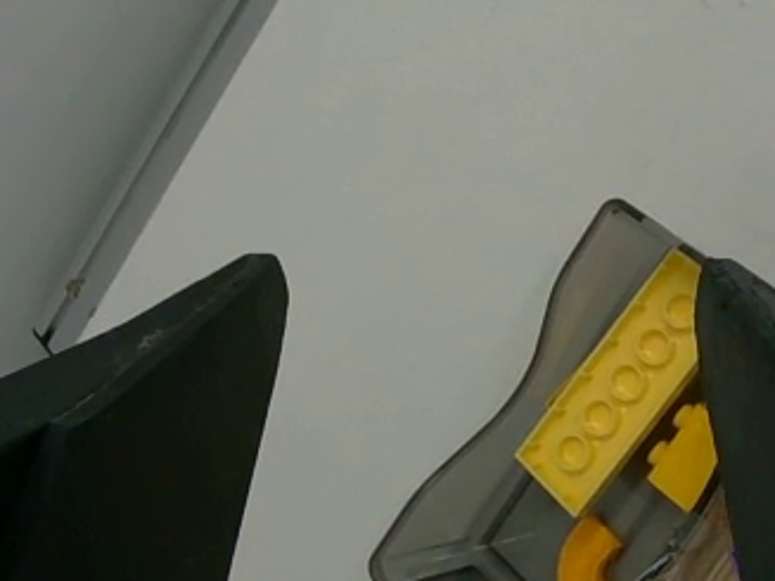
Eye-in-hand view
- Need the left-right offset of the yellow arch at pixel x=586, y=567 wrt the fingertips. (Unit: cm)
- Should be 3.0 centimetres to the right.
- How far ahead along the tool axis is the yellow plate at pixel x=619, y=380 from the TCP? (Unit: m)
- Looks like 0.070 metres.
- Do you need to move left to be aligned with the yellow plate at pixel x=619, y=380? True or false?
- false
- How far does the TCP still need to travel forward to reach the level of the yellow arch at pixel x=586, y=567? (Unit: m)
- Close to 0.023 metres.
